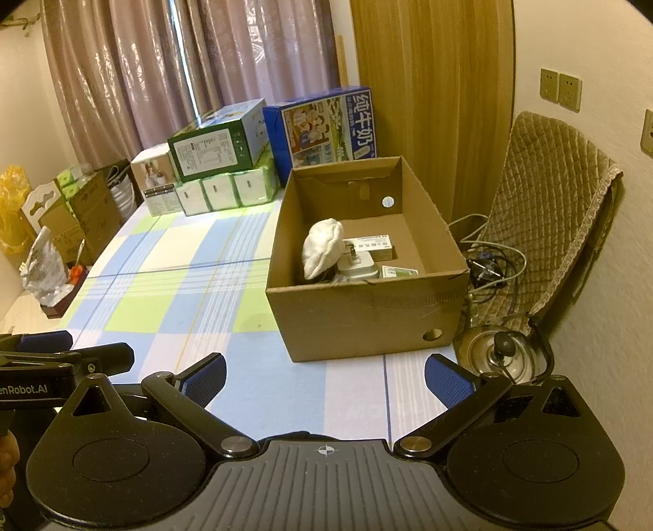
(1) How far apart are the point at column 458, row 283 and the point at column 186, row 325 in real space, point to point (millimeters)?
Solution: About 411 millimeters, straight-line.
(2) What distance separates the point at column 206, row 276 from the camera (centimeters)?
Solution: Approximately 55.3 centimeters.
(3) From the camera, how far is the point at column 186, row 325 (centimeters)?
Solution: Looks like 46.6 centimeters.
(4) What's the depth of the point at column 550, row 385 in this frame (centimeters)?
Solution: It's 6.9 centimeters away.
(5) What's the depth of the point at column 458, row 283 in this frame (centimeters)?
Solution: Depth: 29.7 centimeters.
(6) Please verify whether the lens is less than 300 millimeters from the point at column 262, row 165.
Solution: nope
